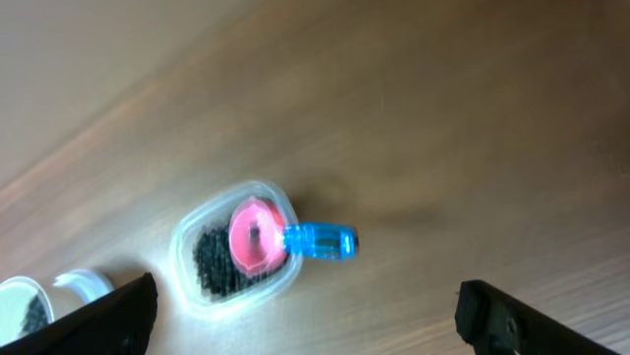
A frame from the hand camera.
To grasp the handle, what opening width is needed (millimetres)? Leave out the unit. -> 35
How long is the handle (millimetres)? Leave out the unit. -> 75
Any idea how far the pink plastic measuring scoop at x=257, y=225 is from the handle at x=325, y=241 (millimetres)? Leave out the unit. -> 91
